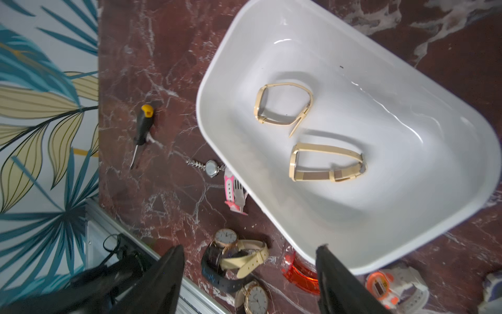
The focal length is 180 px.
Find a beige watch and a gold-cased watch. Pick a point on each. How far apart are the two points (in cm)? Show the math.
Beige watch: pixel (337, 175), depth ≈ 20.0 cm
Gold-cased watch: pixel (262, 119), depth ≈ 22.7 cm
Difference in the image plane ≈ 10.5 cm
Depth difference = 22.7 - 20.0 = 2.7 cm
Total distance = √(difference in the image plane² + depth difference²) = √(10.5² + 2.7²) = 10.8 cm
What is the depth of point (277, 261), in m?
0.262
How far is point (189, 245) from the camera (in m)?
0.353
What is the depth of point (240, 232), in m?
0.290
